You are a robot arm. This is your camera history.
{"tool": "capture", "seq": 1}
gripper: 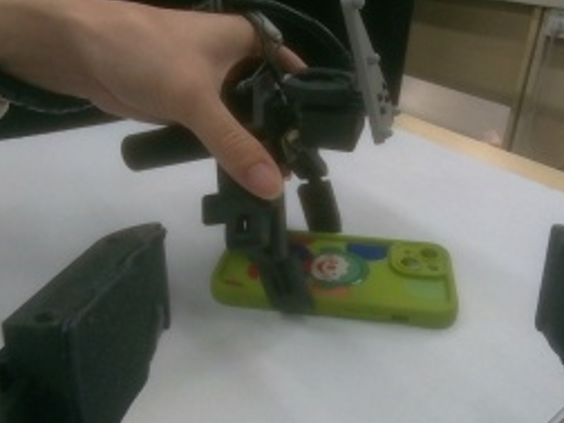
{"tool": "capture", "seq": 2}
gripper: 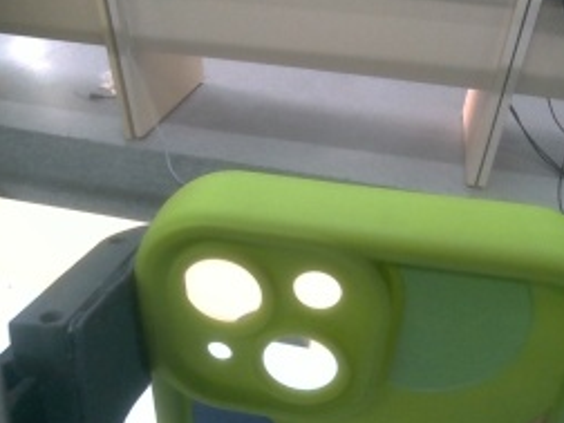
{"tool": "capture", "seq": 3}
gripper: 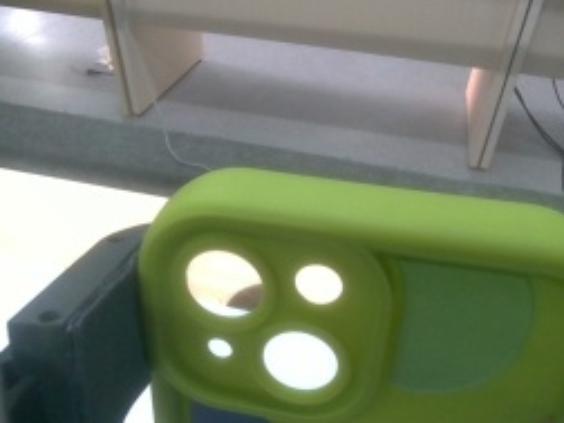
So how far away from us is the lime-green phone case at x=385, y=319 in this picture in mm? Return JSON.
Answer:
{"value_mm": 75}
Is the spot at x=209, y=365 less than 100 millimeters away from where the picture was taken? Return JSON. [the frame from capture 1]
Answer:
{"value": false}
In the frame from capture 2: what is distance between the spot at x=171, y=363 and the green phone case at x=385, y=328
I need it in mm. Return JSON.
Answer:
{"value_mm": 38}
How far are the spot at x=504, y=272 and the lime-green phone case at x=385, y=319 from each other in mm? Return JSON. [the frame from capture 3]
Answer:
{"value_mm": 19}
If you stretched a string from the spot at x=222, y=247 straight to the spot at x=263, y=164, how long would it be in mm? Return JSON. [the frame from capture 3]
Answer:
{"value_mm": 1469}
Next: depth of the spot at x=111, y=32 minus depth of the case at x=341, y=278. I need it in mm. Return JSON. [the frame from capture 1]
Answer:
{"value_mm": -68}
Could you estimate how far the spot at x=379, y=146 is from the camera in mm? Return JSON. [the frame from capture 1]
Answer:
{"value_mm": 523}
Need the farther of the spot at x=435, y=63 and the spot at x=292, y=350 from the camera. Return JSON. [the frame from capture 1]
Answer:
{"value": "spot at x=435, y=63"}
